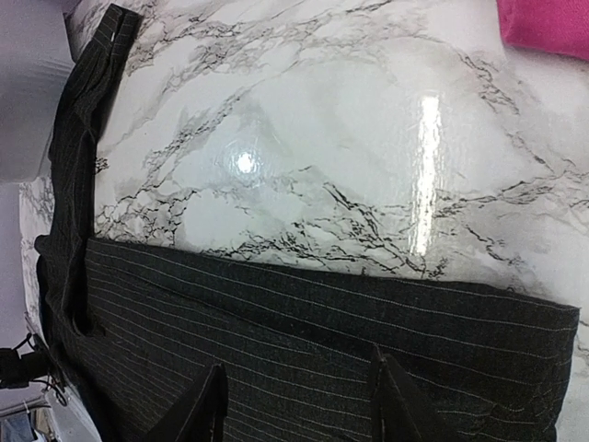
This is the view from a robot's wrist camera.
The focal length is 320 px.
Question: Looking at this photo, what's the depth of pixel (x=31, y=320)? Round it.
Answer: Pixel (x=31, y=320) lies at roughly 0.61 meters from the camera.

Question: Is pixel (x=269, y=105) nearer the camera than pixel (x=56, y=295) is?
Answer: Yes

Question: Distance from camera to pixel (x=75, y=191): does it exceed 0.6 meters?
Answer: No

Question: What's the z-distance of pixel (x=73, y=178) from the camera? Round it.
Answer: The z-distance from the camera to pixel (x=73, y=178) is 0.32 meters.

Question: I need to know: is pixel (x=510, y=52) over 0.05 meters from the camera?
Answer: Yes

